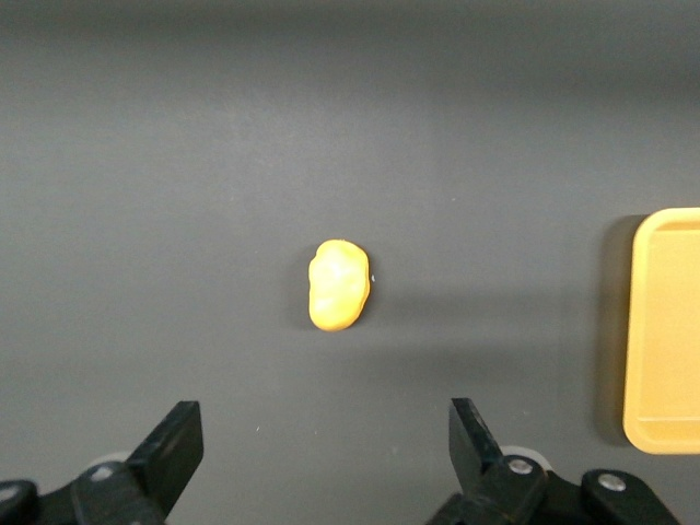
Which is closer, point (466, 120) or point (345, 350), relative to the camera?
point (466, 120)

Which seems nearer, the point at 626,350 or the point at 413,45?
the point at 413,45

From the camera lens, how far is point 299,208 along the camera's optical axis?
45.0 centimetres

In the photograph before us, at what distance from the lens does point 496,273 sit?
0.455 meters

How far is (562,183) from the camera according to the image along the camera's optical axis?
17.41 inches

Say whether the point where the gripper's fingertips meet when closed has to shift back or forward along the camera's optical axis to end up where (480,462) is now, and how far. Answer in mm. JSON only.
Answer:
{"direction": "back", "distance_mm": 50}

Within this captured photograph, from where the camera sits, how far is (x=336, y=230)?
0.453 metres

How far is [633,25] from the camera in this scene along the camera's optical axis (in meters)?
0.423

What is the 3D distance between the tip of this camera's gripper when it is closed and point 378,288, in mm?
300

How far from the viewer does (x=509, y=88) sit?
1.418 ft

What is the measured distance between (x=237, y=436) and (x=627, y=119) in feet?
1.779

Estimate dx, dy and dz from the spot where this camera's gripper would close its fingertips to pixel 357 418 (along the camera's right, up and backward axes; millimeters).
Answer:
(14, -108, -313)

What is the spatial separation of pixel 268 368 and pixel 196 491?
0.575ft

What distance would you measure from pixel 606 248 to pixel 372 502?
0.386 metres

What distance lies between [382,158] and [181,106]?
0.217 metres

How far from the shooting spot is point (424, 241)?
45.2 cm

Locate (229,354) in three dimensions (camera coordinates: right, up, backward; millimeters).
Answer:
(-138, -98, -471)

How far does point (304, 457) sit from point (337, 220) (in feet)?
0.895

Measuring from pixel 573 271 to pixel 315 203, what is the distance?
0.938 feet

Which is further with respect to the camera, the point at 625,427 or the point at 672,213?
the point at 625,427

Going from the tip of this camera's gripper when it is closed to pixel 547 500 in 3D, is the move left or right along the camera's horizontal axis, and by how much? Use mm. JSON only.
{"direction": "right", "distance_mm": 56}

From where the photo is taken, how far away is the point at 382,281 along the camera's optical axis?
45.9 centimetres

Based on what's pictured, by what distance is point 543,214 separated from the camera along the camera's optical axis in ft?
1.465

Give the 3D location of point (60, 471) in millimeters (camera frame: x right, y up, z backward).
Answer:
(-342, -239, -491)

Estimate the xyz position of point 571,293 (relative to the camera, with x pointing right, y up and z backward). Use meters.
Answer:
(0.236, -0.029, -0.456)
